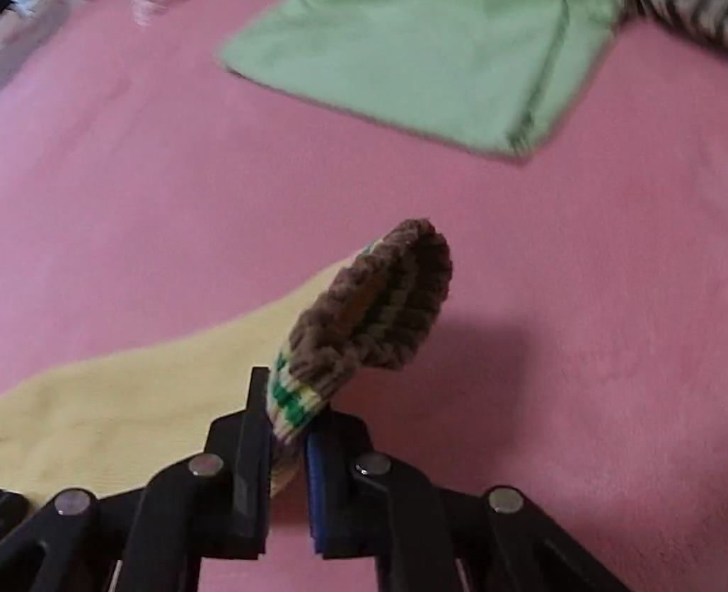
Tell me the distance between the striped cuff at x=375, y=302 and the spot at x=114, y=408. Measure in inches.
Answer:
around 6.5 inches
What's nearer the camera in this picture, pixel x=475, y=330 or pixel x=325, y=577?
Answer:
pixel x=325, y=577
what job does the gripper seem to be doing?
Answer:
picking up or sorting fabric items
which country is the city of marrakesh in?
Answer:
marrakesh is in morocco.
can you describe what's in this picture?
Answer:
a black gripper is holding a knitted piece with a brown ribbed edge over a pink fuzzy surface, with yellow and green fabric lying nearby.
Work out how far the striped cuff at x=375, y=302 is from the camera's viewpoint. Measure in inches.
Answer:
around 4.9 inches
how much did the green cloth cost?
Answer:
i can't tell the price of the green cloth from a photo.
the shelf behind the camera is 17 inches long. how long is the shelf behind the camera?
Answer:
it's 17 inches long.
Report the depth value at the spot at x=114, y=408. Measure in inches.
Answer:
around 7.8 inches
